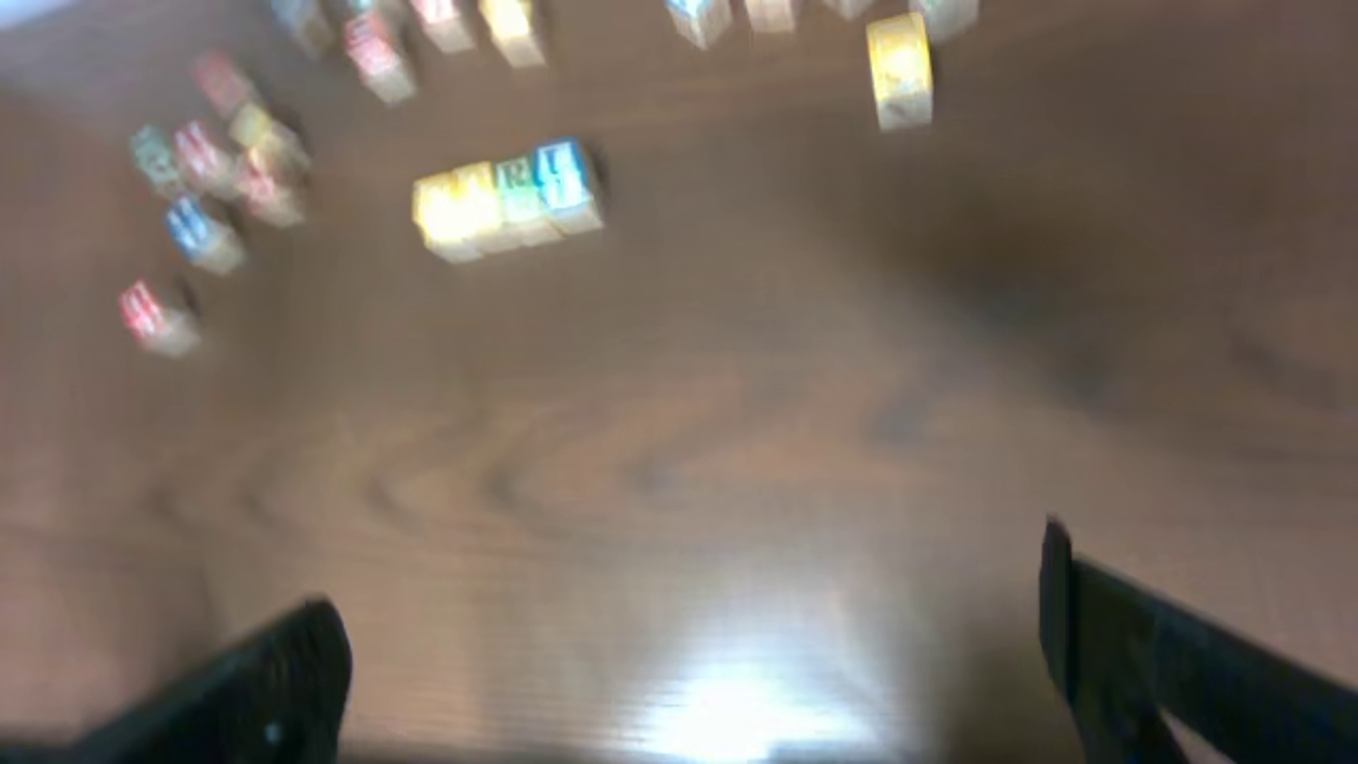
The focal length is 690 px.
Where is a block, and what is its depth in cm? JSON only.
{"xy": [898, 43], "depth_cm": 38.5}
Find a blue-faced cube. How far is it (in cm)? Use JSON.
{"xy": [563, 172], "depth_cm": 43.8}
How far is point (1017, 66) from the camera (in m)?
0.39
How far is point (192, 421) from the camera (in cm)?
53.5
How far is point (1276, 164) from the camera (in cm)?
34.0
